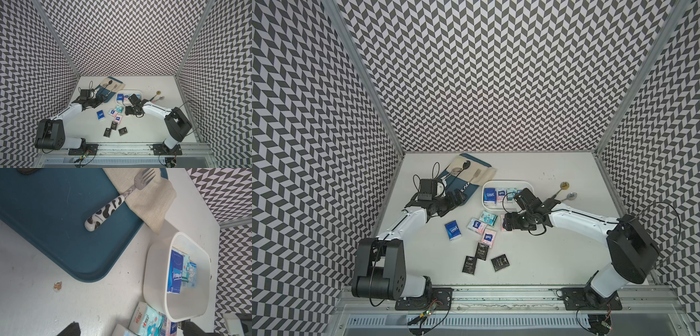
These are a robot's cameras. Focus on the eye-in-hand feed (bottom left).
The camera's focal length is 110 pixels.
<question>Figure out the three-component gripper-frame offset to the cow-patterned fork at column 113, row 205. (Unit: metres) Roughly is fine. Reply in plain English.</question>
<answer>0.02 m left, 0.08 m up and 0.13 m forward in the hand's frame.</answer>
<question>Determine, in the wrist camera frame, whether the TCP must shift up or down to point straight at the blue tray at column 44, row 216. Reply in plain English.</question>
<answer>I'd say up.</answer>
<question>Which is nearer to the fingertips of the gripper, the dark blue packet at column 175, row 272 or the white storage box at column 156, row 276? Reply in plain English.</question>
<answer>The white storage box is nearest.</answer>
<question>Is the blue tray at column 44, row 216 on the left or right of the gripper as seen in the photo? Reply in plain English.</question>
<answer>Should be left.</answer>
